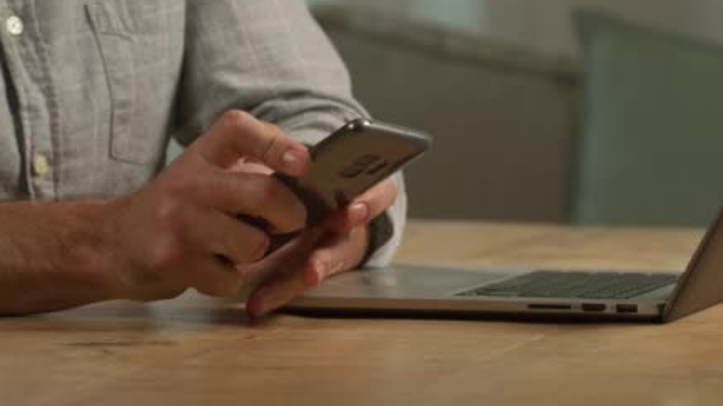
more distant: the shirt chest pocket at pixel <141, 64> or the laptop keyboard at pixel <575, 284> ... The shirt chest pocket.
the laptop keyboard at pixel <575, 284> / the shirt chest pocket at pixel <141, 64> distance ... 0.49m.
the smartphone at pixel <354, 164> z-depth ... 1.61m.
